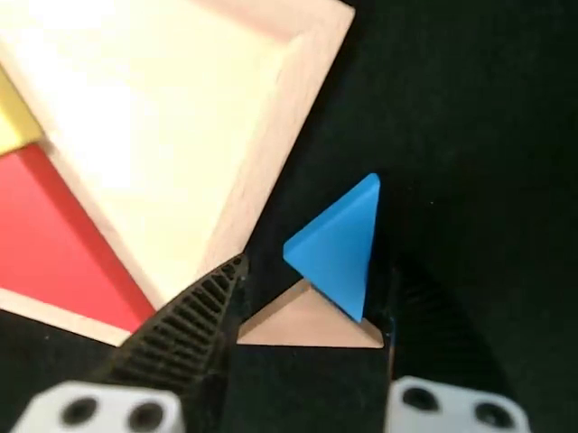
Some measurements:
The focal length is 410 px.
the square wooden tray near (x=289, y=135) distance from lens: 10.5 centimeters
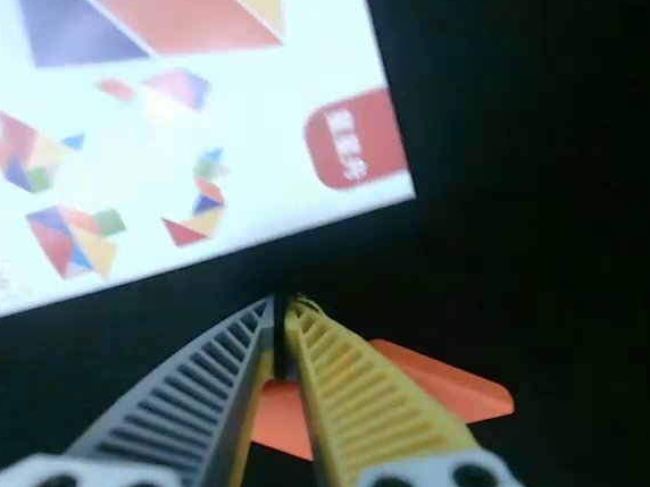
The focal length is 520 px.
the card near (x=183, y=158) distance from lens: 12.3 centimeters
